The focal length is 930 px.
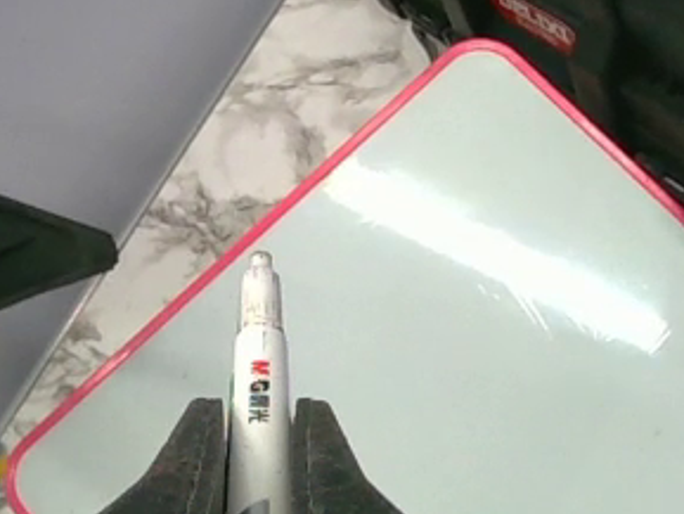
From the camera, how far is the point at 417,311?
0.463m

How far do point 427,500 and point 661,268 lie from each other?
0.159 meters

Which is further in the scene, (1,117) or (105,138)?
(105,138)

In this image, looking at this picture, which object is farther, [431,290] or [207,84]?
[207,84]

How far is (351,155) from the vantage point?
48.4 centimetres

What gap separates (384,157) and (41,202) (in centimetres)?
41.8

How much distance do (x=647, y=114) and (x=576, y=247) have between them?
0.071m

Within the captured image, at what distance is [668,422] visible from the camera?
44.0cm

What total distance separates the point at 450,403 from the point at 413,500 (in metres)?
0.050

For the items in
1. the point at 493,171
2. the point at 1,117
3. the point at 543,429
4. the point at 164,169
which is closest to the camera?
the point at 543,429

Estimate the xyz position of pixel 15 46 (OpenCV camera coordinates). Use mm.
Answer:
(-263, -169, 745)

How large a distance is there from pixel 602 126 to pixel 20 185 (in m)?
0.498

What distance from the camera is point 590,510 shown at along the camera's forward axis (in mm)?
435

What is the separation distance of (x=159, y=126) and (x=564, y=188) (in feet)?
1.632

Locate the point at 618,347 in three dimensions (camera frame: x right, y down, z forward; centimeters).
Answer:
(13.3, 4.4, 45.0)

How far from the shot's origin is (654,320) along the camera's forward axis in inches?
17.74

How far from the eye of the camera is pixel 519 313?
0.458m

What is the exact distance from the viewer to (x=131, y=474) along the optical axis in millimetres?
462

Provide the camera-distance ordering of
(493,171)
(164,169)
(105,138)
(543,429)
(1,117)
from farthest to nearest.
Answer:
(164,169) > (105,138) > (1,117) > (493,171) > (543,429)

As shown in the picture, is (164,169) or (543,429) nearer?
(543,429)

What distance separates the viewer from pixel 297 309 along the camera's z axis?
470 mm

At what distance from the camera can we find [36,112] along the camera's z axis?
77.1cm

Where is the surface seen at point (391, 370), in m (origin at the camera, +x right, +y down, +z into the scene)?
(0.024, 0.056, 0.458)
